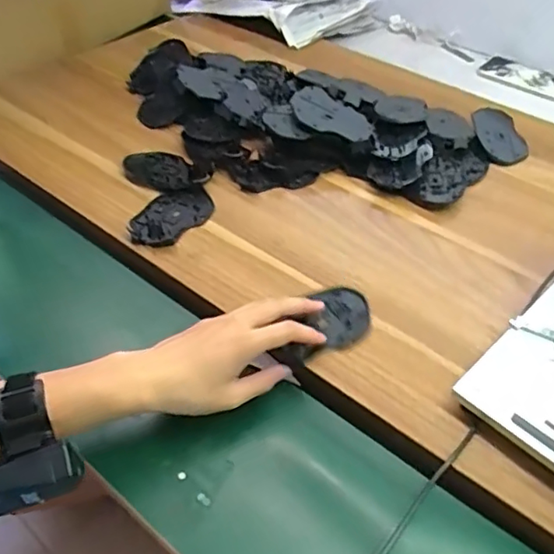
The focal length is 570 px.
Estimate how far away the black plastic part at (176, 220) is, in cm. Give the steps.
Edge pixels: (131, 241), (207, 191)
Real size ≈ 10.5 cm
Size in the image = √((207 − 131)² + (241 − 191)²) = 91 px
Depth = focal length × real size / size in the image = 570 × 10.5 / 91 = 65.8 cm
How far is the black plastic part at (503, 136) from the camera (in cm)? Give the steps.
Edge pixels: (481, 108), (515, 164)
Real size ≈ 9.4 cm
Size in the image = √((515 − 481)² + (164 − 108)²) = 66 px
Depth = focal length × real size / size in the image = 570 × 9.4 / 66 = 81.2 cm
